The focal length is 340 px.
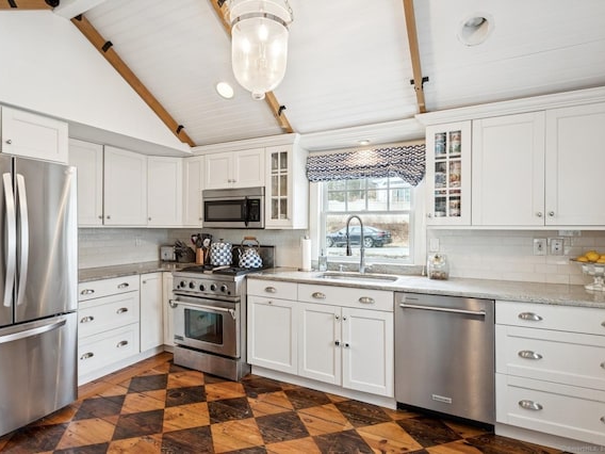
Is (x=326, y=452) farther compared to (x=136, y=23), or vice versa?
(x=136, y=23)

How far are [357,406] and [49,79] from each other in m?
3.36

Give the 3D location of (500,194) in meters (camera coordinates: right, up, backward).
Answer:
(1.45, 0.24, -2.56)

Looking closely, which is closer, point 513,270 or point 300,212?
point 513,270

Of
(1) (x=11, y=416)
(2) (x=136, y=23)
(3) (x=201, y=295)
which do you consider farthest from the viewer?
(3) (x=201, y=295)

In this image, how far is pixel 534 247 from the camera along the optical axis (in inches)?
108

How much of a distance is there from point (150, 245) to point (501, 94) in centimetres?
391

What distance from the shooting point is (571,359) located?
6.91 feet

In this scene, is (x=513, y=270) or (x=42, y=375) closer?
(x=42, y=375)

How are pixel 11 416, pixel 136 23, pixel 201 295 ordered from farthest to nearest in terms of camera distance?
pixel 201 295, pixel 136 23, pixel 11 416

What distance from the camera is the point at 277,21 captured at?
1404 millimetres

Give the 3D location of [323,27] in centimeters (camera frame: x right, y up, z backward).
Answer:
(14, 139, -239)

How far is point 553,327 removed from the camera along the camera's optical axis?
7.04 ft

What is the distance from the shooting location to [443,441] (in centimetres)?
222

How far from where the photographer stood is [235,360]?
305cm

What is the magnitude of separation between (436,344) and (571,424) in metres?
0.83

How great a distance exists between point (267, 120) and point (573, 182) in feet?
8.06

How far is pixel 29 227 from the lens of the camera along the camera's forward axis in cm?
217

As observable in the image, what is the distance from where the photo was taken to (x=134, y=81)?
123 inches

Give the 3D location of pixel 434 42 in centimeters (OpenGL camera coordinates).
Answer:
(88, 124, -232)

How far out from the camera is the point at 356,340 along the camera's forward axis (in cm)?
267

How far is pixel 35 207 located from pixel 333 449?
248 centimetres

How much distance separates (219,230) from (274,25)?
298 cm
